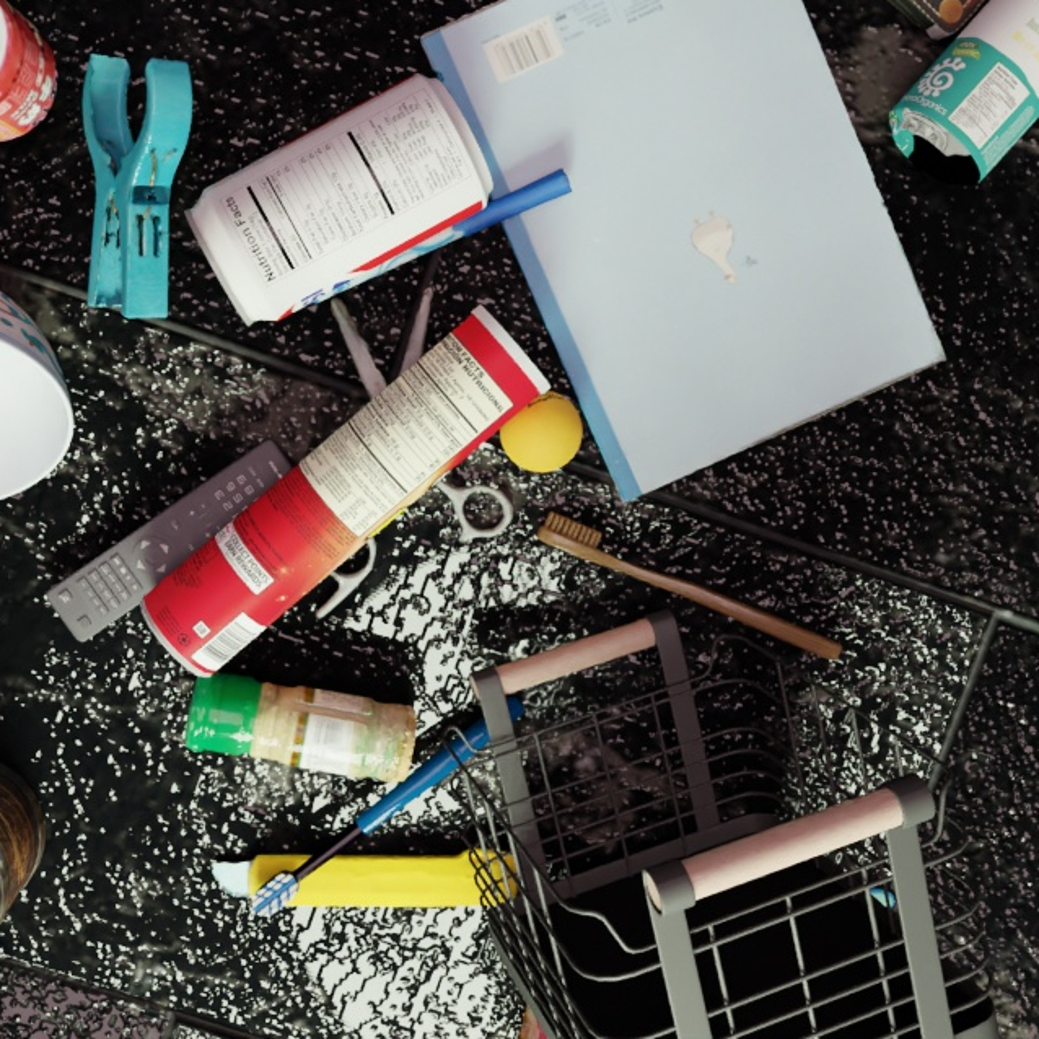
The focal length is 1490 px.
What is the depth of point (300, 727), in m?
0.717
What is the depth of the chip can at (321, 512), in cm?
71.0
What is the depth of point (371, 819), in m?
0.743
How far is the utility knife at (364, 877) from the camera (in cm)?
75.9
